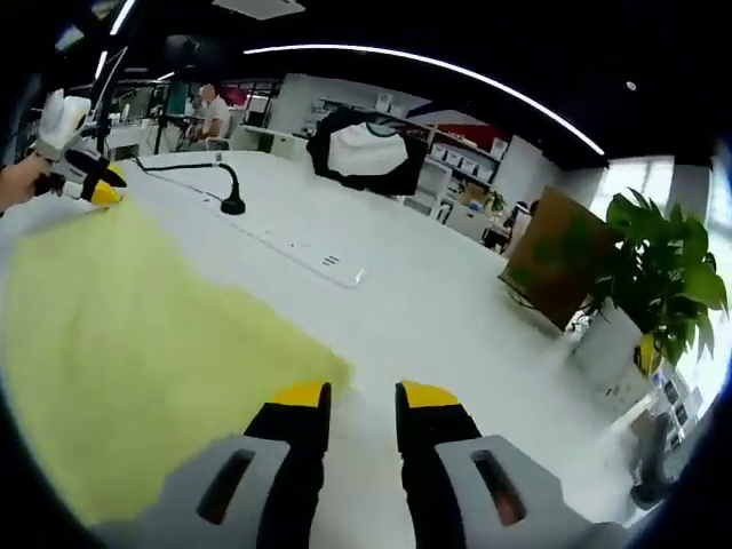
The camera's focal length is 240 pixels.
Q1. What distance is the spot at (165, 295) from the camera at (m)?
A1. Close to 0.136 meters.

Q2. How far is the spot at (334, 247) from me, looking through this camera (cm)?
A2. Estimated at 31.8 centimeters.

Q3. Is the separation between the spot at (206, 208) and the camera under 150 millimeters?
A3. No.

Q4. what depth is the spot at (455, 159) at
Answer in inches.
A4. Looks like 158.8 inches.

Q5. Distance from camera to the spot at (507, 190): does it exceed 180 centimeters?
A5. Yes.

